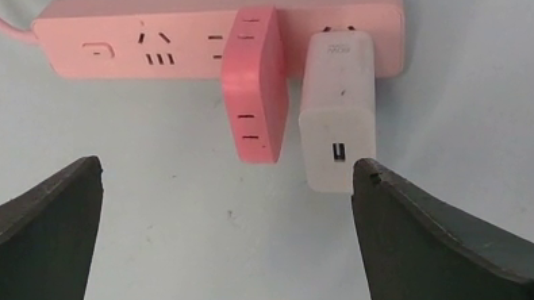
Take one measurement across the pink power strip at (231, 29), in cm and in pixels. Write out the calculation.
Actual size ~ 20.2 cm
Opposite edges: (33, 29), (403, 29)
Size in the image = 403 - 33 = 370 px
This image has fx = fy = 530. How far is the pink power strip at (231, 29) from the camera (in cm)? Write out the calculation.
Distance from the camera = focal length * actual size / size in the image = 530 * 20.2 / 370 = 28.9 cm
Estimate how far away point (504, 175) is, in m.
0.26
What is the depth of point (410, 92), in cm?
27.9
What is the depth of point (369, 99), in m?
0.22
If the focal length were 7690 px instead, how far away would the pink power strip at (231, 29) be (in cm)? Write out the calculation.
Distance from the camera = focal length * actual size / size in the image = 7690 * 20.2 / 370 = 419.8 cm
